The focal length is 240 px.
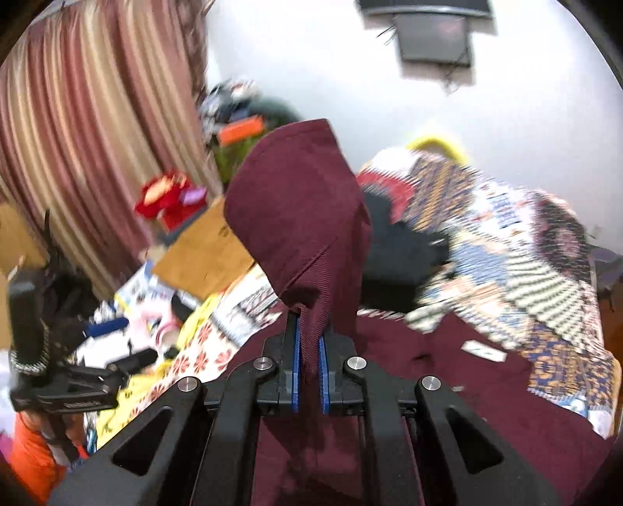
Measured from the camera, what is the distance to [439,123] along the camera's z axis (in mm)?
1036

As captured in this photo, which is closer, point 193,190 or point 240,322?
point 240,322

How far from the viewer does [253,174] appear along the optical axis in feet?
0.336

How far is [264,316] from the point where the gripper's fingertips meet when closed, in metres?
0.239

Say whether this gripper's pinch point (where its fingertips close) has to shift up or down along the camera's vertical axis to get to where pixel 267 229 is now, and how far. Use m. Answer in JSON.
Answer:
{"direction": "up", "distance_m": 0.050}

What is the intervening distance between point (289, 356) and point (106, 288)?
1836 millimetres

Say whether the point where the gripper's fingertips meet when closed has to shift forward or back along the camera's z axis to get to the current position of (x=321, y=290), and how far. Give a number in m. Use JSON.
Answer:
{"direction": "back", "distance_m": 0.026}

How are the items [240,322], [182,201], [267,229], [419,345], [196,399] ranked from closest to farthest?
[196,399]
[267,229]
[419,345]
[240,322]
[182,201]

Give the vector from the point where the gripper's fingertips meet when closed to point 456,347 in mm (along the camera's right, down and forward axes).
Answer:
(198, 80, 123)

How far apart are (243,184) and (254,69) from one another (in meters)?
1.922

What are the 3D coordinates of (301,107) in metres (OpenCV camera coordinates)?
(-0.016, -1.051, 1.438)

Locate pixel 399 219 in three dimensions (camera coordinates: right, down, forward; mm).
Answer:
(211, -85, 497)

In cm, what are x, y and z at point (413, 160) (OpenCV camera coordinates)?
(31.1, -27.7, 59.5)

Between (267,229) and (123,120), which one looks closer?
(267,229)

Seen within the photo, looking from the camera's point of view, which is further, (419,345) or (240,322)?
(240,322)

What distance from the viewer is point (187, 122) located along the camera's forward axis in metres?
1.340

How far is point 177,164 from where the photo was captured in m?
1.404

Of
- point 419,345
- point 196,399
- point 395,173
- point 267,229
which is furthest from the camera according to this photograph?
point 395,173

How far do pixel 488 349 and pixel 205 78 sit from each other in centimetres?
229.8

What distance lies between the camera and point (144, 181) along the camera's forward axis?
1283 millimetres

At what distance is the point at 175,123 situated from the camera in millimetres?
1287

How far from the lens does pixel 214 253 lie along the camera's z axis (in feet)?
2.166

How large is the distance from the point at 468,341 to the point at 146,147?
5.763 feet

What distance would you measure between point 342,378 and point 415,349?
0.770 feet

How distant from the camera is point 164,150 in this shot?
51.40 inches

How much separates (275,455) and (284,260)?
8.13 inches

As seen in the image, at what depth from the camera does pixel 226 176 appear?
5.329 feet
